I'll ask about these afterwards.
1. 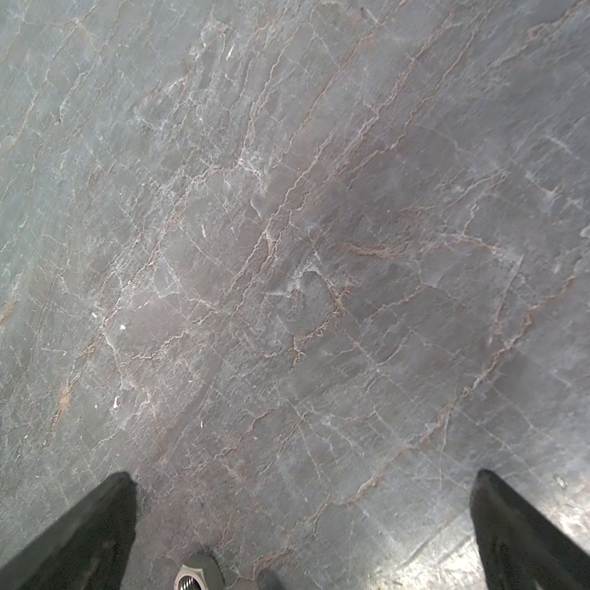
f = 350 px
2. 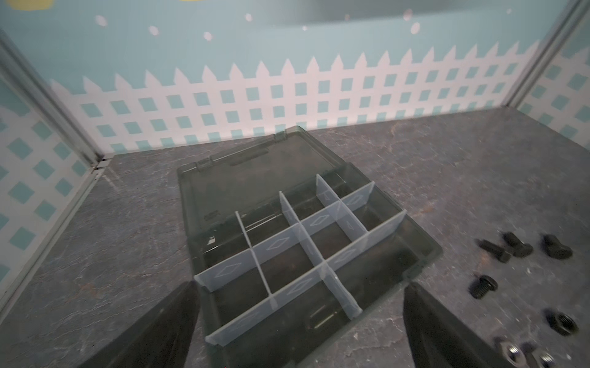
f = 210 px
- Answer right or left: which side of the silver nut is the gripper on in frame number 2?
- left
